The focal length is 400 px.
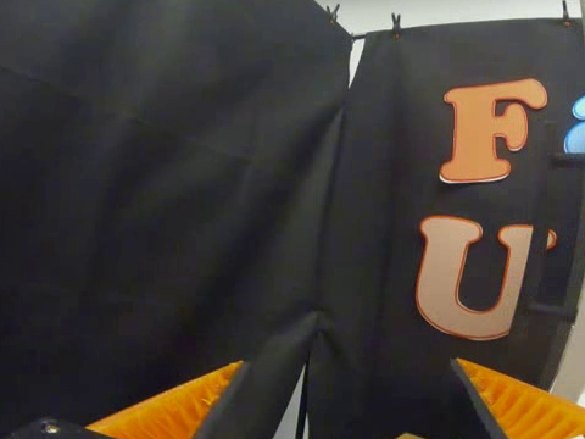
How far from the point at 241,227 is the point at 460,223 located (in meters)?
0.57

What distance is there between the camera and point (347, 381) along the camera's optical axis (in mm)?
1141

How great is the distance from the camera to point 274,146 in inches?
39.40

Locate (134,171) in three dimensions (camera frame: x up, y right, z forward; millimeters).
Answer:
(93, -296, 680)

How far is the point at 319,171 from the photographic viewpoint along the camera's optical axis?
3.832ft

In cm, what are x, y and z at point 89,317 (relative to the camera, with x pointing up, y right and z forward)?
(-20.8, -37.0, 61.9)

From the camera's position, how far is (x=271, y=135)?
982 millimetres

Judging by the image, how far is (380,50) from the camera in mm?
1220

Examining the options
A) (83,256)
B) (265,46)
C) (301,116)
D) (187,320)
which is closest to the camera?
(83,256)

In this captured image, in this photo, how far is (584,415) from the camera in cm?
7.8

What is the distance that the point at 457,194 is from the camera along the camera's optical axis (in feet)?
3.26

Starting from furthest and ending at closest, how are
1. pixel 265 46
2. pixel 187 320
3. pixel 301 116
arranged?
pixel 301 116
pixel 265 46
pixel 187 320

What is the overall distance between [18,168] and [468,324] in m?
1.09

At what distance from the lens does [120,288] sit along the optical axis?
671 millimetres

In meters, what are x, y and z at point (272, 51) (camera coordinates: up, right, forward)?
(0.504, -0.066, 0.953)

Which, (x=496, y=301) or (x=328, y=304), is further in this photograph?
(x=328, y=304)

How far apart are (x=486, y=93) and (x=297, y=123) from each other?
560 mm

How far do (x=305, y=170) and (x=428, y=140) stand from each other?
1.237 feet

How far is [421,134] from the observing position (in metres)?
1.09

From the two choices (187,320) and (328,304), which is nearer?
(187,320)

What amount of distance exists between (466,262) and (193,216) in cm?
70.2

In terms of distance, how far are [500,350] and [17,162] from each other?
3.799ft

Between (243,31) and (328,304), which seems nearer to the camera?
(243,31)
